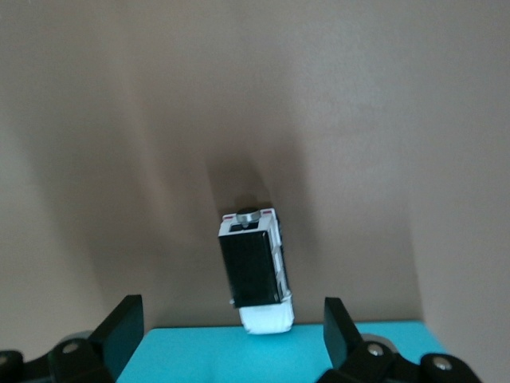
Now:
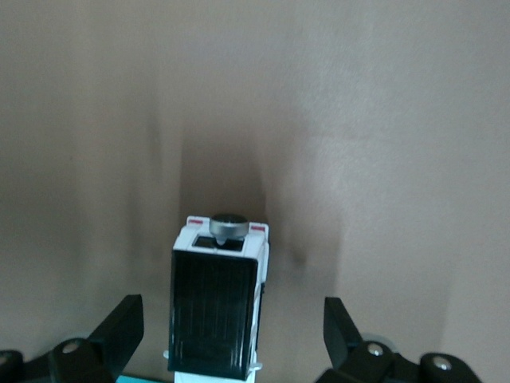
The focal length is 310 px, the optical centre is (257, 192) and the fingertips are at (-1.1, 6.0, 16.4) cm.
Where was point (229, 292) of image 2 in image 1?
[256, 253]
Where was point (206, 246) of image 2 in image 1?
[237, 230]
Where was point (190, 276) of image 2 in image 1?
[232, 250]
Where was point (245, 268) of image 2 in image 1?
[262, 237]
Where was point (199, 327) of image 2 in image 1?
[245, 277]
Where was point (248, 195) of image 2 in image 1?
[257, 192]
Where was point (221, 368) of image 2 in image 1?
[264, 299]
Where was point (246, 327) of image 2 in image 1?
[272, 271]
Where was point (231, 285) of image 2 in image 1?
[256, 248]
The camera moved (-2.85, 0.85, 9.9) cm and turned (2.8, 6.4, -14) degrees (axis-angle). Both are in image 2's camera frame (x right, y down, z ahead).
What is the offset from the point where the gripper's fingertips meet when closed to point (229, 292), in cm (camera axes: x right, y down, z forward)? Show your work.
Same point in image 1: (256, 253)
Lens distortion: small
With the camera's turn undone = (256, 253) rotated by (-2.8, -6.4, 14) degrees = (204, 263)
Shift in y = 263 - 292 = -29 px
Pixels from centre = 263 - 192 = 71 px
Depth = (focal length * move down - pixels from centre * move ahead) / shift = (310 * 0.85 - 71 * 9.9) / (-29) = (263.5 - 702.9) / (-29) = -439.4 / (-29) = 15.2 cm
Right of the camera = (x - centre x) * depth / focal length = (229 - 257) * 15.2 / 310 = -1.4 cm
Down from the camera = (y - centre y) * depth / focal length = (292 - 192) * 15.2 / 310 = 4.9 cm
From the fingertips = (right, down, depth) - fingertips = (-1.4, 4.9, 15.2) - (-1.1, 6.0, 16.4) = (-0.3, -1.1, -1.2) cm
Between the fingers? maybe
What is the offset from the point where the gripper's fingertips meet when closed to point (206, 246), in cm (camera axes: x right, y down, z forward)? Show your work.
Same point in image 1: (237, 230)
Lens distortion: small
With the camera's turn undone = (237, 230) rotated by (-2.8, -6.4, 14) degrees = (191, 236)
Shift in x = 191 - 206 = -15 px
Pixels from centre = 191 - 257 = -66 px
Depth = (focal length * move right - pixels from centre * move ahead) / shift = (310 * (-2.85) - (-66) * 9.9) / (-15) = (-883.5 - (-653.4)) / (-15) = -230.1 / (-15) = 15.3 cm
Right of the camera = (x - centre x) * depth / focal length = (206 - 257) * 15.3 / 310 = -2.5 cm
Down from the camera = (y - centre y) * depth / focal length = (246 - 192) * 15.3 / 310 = 2.7 cm
From the fingertips = (right, down, depth) - fingertips = (-2.5, 2.7, 15.3) - (-1.1, 6.0, 16.4) = (-1.4, -3.3, -1.1) cm
Between the fingers? no
